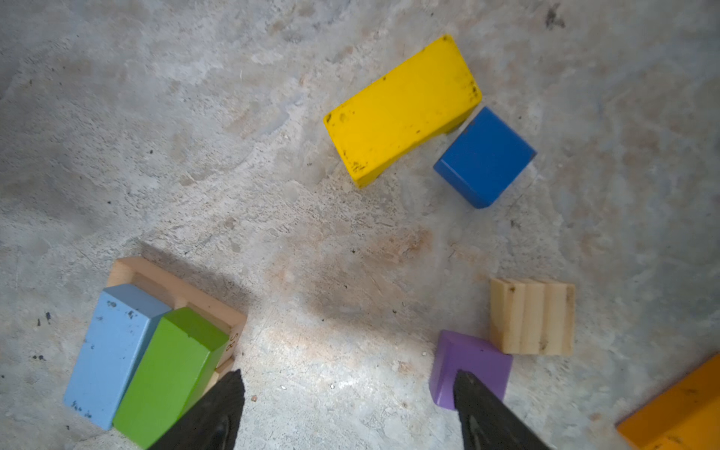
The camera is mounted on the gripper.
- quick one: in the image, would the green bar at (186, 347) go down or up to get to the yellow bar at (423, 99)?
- up
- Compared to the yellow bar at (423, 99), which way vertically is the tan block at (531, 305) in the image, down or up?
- down
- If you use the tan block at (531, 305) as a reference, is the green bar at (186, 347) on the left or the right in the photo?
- left
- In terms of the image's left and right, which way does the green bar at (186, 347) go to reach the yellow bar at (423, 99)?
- right
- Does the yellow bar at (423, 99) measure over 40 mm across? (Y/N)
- N
